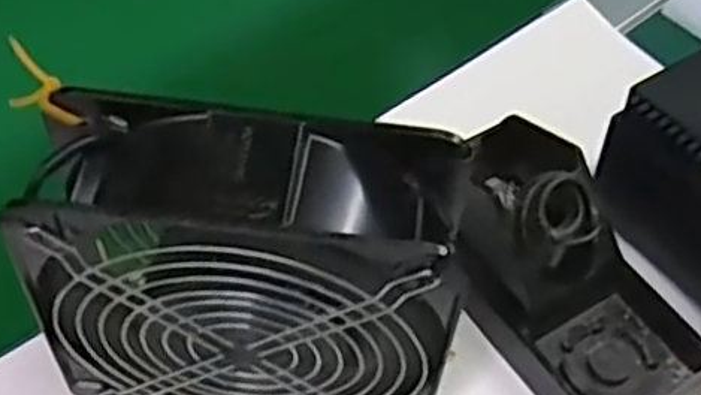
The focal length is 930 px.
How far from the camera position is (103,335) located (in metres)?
0.343

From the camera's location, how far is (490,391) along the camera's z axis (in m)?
0.426

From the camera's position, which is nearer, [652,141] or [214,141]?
[214,141]

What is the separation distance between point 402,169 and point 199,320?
90 millimetres

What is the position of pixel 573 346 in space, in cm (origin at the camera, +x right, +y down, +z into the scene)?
(10.3, 6.9, 42.8)

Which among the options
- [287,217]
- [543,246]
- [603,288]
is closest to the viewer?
[287,217]

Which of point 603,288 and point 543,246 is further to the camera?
point 603,288

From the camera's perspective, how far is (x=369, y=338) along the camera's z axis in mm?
327

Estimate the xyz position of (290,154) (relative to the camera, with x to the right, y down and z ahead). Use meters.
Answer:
(-0.020, -0.014, 0.305)

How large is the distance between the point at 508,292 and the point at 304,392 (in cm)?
11.1

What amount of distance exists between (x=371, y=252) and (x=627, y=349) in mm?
188

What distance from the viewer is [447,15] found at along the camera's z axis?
113.0 cm

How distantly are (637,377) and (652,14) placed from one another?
0.264 m

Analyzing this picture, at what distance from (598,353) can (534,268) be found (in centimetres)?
5.6

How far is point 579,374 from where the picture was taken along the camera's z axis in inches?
16.42

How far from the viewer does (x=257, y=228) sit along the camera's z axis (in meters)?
0.287

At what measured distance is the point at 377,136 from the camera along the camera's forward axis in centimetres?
32.2

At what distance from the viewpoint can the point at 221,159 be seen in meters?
0.308

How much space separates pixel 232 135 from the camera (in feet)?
1.015

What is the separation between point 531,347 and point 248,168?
0.569ft

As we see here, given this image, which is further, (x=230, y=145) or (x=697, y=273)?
(x=697, y=273)

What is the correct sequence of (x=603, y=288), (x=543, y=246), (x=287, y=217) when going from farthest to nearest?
1. (x=603, y=288)
2. (x=543, y=246)
3. (x=287, y=217)

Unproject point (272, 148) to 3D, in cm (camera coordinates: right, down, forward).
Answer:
(-2.6, -1.6, 30.6)
